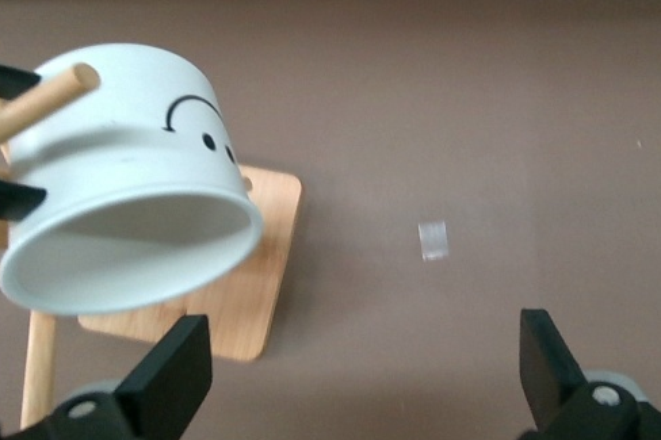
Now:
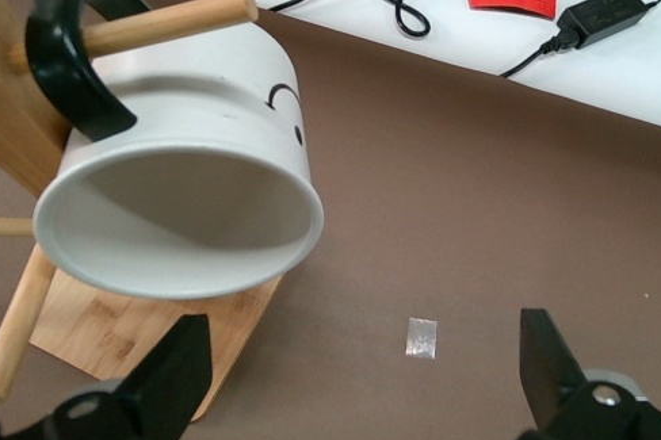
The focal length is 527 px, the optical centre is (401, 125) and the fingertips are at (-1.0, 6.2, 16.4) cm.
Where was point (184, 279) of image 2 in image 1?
[169, 281]
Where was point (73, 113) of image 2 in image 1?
out of view
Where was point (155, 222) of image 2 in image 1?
[130, 239]
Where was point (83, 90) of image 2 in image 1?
out of view
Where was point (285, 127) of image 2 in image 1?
[190, 143]
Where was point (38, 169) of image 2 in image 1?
[4, 237]
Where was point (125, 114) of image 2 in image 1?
[33, 193]
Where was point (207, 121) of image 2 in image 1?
[107, 173]
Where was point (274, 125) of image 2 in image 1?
[176, 148]
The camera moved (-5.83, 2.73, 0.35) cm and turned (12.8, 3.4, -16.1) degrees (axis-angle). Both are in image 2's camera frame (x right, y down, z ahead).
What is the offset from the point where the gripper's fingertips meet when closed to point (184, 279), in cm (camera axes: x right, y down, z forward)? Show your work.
Same point in image 1: (169, 281)
Lens distortion: small
Without the rotation = (169, 281) rotated by (-12.8, -3.4, 16.1) degrees = (53, 339)
Parallax in x = 53 - 184 = -131 px
Pixels from centre = 53 - 401 = -348 px
Depth = (focal length × move right - pixels from centre × move ahead) / parallax = (527 × (-5.83) - (-348) × 0.35) / (-131) = (-3072.41 - (-121.8)) / (-131) = -2950.61 / (-131) = 22.5 cm
Right of the camera = (x - centre x) × depth / focal length = (184 - 401) × 22.5 / 527 = -9.3 cm
Down from the camera = (y - centre y) × depth / focal length = (279 - 125) × 22.5 / 527 = 6.6 cm
Offset = (right, down, depth) - fingertips = (-9.3, 6.6, 22.5) - (-1.0, 6.2, 16.4) = (-8.3, 0.4, 6.1) cm
Between the fingers? no
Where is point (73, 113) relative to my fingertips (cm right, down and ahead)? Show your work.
Same point in image 1: out of view, so can't triangulate
Depth by eye ≈ 15.6 cm
Right of the camera = (x - centre x) × depth / focal length = (73 - 401) × 15.6 / 527 = -9.7 cm
Down from the camera = (y - centre y) × depth / focal length = (113 - 125) × 15.6 / 527 = -0.4 cm
Offset = (right, down, depth) - fingertips = (-9.7, -0.4, 15.6) - (-1.0, 6.2, 16.4) = (-8.7, -6.6, -0.8) cm
Between the fingers? no
